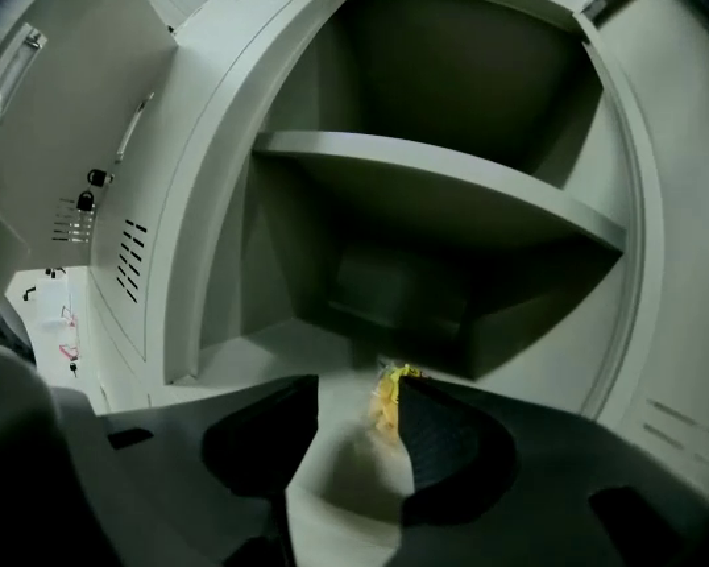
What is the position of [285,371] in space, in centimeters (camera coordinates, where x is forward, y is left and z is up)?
(18.2, 6.8, -8.7)

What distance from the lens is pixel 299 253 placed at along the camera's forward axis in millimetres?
290

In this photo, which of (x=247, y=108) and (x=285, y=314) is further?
(x=285, y=314)

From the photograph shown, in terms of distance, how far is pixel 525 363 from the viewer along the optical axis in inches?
6.78

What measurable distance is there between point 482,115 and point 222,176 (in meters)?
0.39

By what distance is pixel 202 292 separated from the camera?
113mm

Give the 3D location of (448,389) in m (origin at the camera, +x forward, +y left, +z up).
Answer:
(0.076, -0.041, -0.046)

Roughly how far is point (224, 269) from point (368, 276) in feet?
1.18

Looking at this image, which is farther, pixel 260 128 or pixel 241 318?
pixel 241 318

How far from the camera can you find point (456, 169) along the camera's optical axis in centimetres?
10.7

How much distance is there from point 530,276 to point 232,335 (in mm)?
367

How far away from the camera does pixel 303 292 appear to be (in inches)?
13.62

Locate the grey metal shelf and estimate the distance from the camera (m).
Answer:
(435, 189), 0.140 m

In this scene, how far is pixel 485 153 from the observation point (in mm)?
328

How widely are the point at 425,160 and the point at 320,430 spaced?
196 millimetres

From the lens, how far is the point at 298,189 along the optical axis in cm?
23.1

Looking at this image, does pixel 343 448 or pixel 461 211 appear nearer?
pixel 343 448

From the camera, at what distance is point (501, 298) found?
0.28 metres
